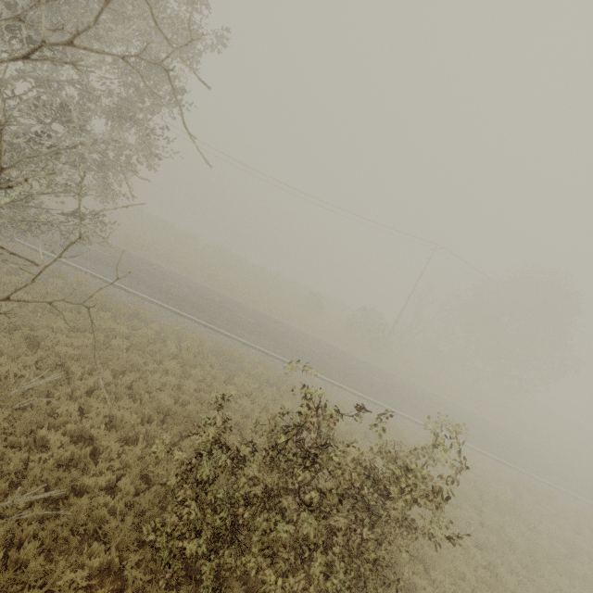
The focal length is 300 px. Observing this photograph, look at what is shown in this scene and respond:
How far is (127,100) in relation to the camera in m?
10.4

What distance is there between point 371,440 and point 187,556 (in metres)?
10.7

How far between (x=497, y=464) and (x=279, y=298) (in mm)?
21378

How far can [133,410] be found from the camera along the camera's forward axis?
8.74m

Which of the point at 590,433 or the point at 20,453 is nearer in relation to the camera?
the point at 20,453

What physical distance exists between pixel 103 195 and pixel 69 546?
1240 centimetres

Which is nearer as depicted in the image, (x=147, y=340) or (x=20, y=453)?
(x=20, y=453)

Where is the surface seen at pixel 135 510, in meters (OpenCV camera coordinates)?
(-3.51, 4.66, 6.47)

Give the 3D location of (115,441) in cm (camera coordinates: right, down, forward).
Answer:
(-471, 377, 771)

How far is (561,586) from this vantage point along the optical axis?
1012 cm

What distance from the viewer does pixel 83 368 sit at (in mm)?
9750

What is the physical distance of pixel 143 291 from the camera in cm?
1711

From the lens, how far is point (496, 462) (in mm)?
17812

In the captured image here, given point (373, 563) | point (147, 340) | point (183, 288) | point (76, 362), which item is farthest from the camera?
point (183, 288)

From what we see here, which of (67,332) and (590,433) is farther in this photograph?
(590,433)

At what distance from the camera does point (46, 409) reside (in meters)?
7.66

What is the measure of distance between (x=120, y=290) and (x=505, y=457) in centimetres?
2536

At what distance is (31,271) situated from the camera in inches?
541

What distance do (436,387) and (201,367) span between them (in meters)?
23.6

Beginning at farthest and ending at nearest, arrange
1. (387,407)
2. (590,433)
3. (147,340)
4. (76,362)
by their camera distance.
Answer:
(590,433), (387,407), (147,340), (76,362)

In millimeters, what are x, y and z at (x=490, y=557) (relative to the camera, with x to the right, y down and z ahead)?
(6542, 8790, 9992)
